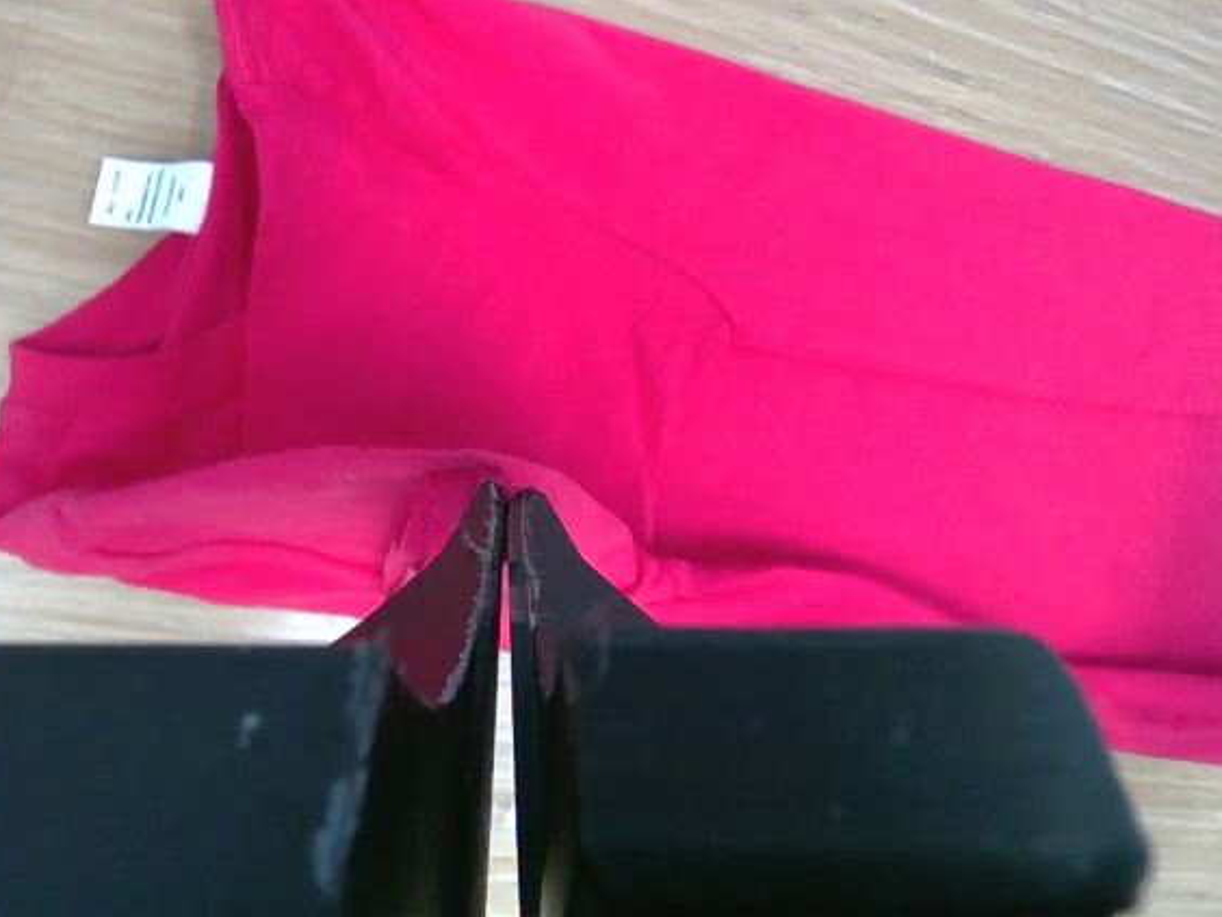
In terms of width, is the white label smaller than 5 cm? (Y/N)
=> Y
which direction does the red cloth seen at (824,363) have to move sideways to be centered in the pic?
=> Left
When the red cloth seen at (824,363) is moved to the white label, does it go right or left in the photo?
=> Left
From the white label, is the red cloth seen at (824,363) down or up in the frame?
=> Down
